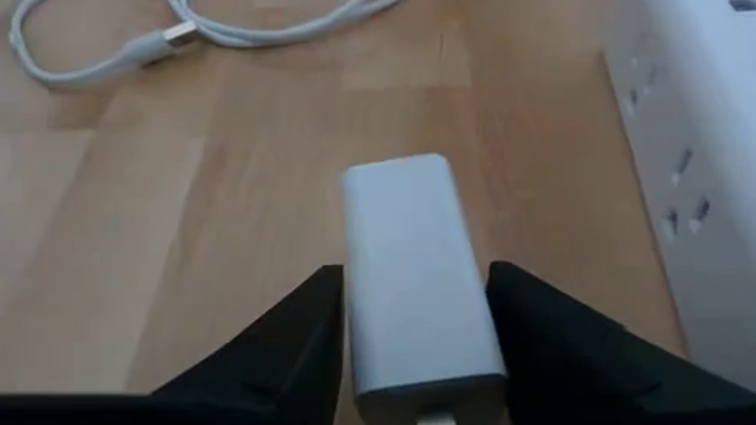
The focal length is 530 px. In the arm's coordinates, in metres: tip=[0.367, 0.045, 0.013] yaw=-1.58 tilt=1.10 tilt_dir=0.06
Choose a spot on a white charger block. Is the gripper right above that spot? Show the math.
White charger block: pixel (406, 283)
Where the gripper would land: (416, 286)
Error right in the image ≈ -0.001 m
Error up in the image ≈ -0.012 m
Image right, in the arm's axes = (cos(yaw), sin(yaw)) = (cos(-1.58), sin(-1.58)) = (-0.009, -1.000)
Image up, in the arm's axes = (-sin(yaw), cos(yaw)) = (1.000, -0.009)
Move = error right · image right + error up · image up = -0.001 · (-0.009, -1.000) + (-0.012) · (1.000, -0.009) = (-0.012, 0.001) m
New position = tip + move = (0.367, 0.045) + (-0.012, 0.001) = (0.355, 0.046) m
Length of the move = √((-0.012)² + 0.001²) = 0.012 m
Lined up (within 0.02 m)? 0.012 < 0.02, so yes
